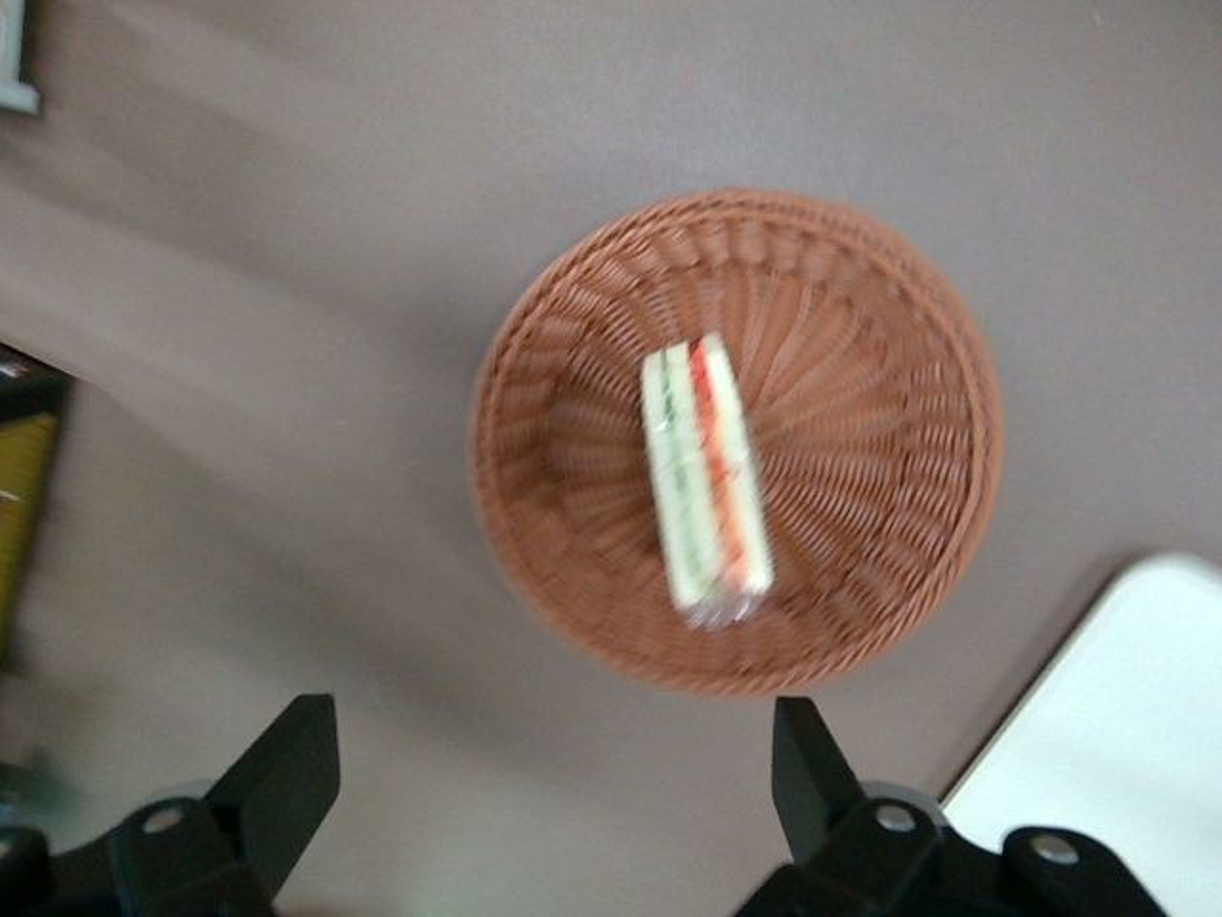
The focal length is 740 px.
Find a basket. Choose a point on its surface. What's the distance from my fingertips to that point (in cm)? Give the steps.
Where the fingertips would meet: pixel (561, 705), depth ≈ 16.3 cm
Basket: pixel (860, 358), depth ≈ 43.3 cm
Forward = object depth - fingertip depth = 43.3 - 16.3 = 27.0 cm
Right of the fingertips ≈ 15.5 cm
Down from the fingertips ≈ -11.7 cm
Total distance = √(forward² + right² + down²) = √(27.0² + 15.5² + (-11.7)²) = 33.3 cm
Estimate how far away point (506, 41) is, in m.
0.408
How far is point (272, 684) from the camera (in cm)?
54.3
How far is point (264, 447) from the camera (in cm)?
48.8
